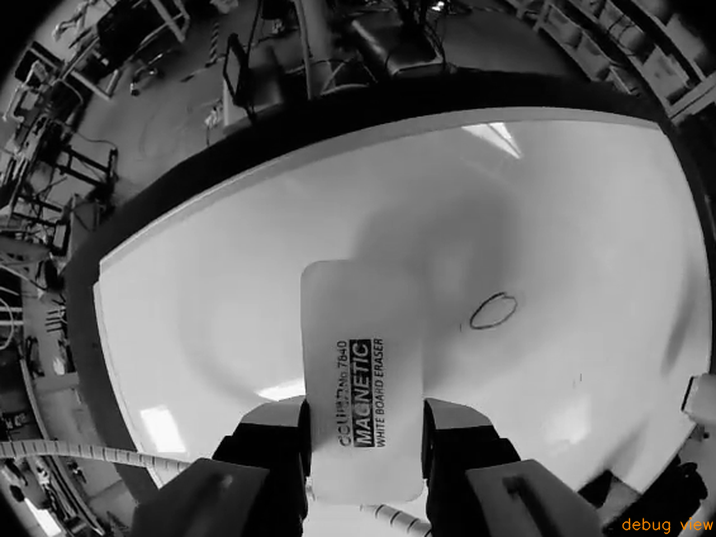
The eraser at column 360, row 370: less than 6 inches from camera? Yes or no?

yes

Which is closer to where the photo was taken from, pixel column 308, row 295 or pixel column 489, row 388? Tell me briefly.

Pixel column 308, row 295 is nearer the lens.

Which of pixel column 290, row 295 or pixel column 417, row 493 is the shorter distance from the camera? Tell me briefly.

Pixel column 417, row 493, it seems.

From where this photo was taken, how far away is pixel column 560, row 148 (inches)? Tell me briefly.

The camera is 7.0 inches from pixel column 560, row 148.

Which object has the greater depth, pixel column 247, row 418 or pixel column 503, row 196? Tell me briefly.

Pixel column 503, row 196.

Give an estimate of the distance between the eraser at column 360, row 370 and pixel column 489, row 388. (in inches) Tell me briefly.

I'd say 5.0 inches.

